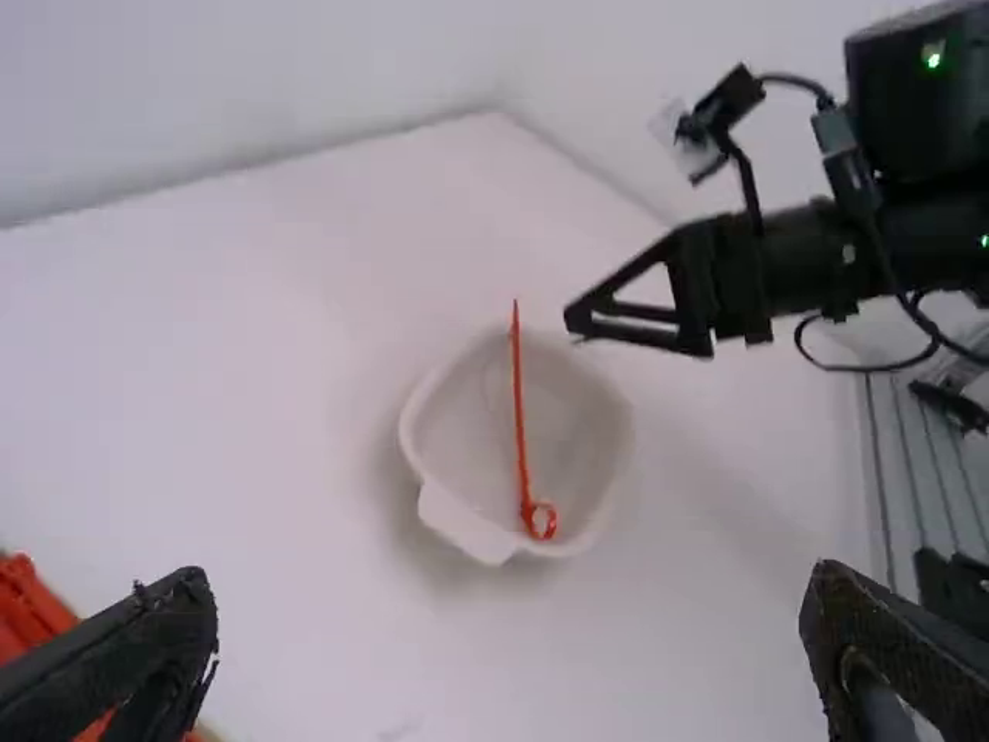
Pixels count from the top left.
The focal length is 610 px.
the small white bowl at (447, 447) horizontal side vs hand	left
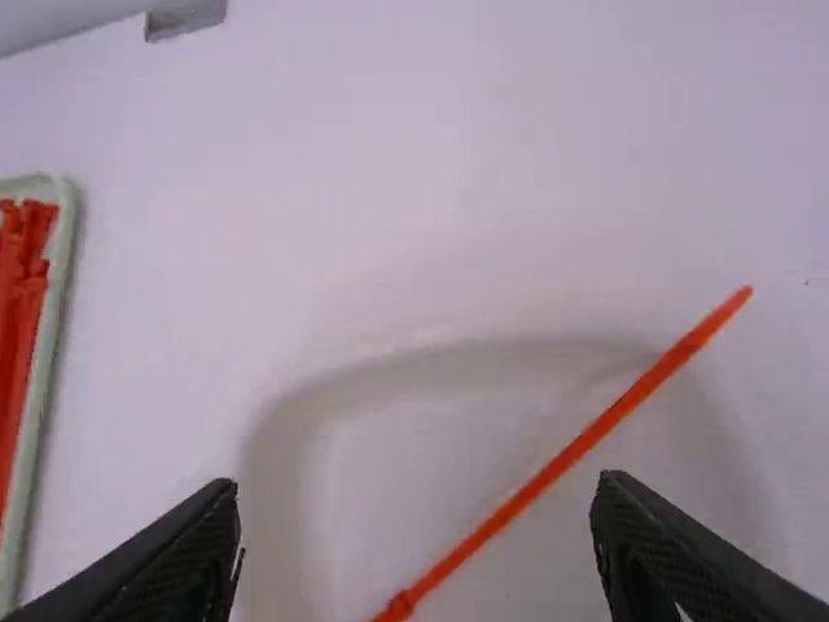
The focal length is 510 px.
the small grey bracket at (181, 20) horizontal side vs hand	left
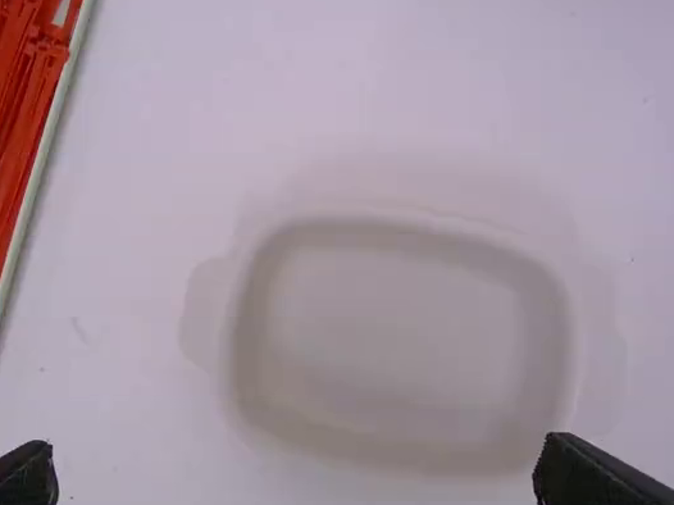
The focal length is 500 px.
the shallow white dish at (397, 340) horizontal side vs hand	right
